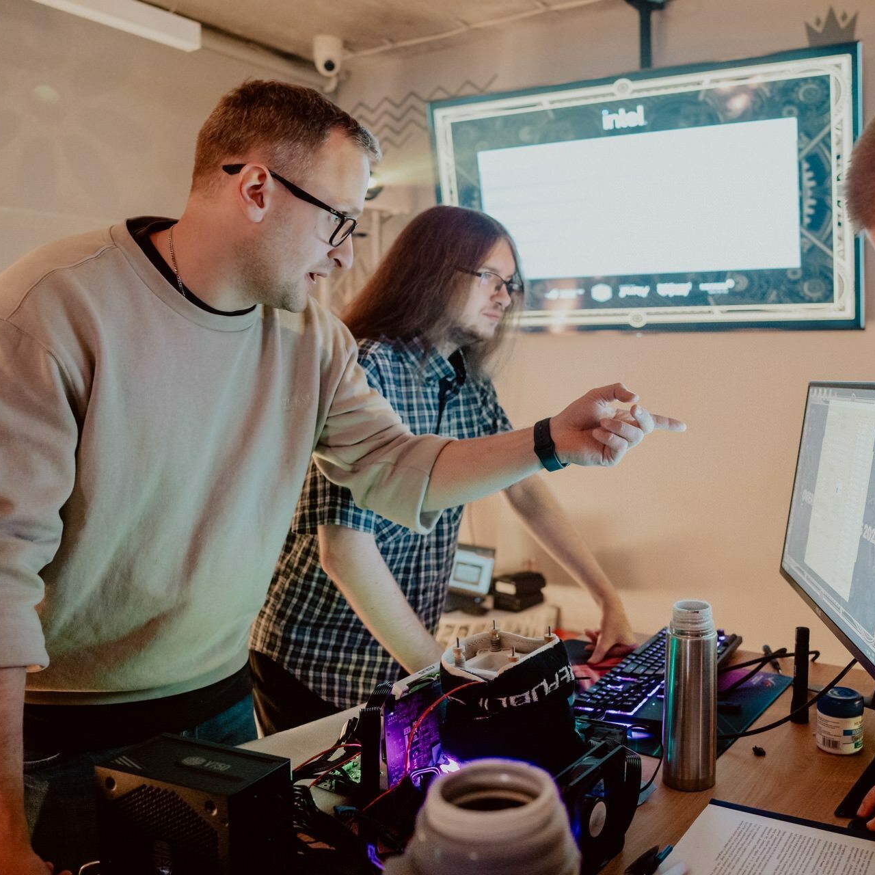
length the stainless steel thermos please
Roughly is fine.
0.2 metres
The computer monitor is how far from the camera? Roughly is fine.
1.2 metres
